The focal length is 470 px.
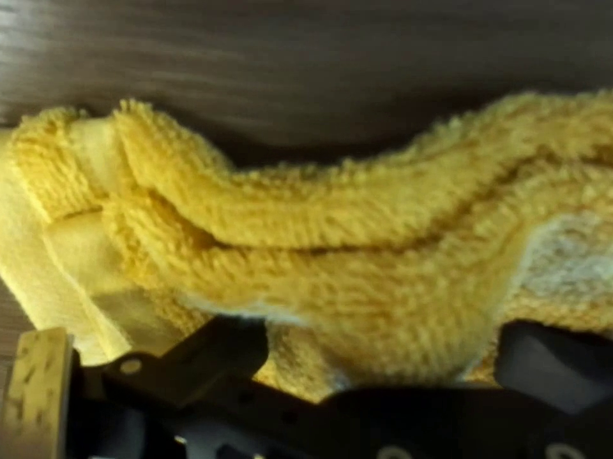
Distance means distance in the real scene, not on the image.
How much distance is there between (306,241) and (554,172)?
0.05m

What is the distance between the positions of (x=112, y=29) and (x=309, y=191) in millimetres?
57

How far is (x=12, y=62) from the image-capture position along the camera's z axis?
109 mm

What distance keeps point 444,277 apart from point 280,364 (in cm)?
4.9

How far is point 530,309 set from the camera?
0.377 ft

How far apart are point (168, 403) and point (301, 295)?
0.04 m

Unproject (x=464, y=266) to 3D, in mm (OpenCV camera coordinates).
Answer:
(33, 8, 99)

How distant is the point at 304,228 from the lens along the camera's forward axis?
0.345 feet

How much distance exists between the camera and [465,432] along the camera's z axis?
84mm

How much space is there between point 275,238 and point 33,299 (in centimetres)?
8.1

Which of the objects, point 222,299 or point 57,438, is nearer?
point 57,438

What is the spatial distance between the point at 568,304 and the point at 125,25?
120 mm

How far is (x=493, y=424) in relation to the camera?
0.08 m

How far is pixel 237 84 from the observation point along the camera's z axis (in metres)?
0.11

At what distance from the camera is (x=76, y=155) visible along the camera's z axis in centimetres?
11.3

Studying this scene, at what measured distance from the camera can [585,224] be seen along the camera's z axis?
98 millimetres

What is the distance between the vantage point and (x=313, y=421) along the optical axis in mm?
87

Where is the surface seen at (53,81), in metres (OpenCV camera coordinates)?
(-0.061, -0.036, 0.111)

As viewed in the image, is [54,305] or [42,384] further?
[54,305]

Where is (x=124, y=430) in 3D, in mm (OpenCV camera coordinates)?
(-32, 35, 81)
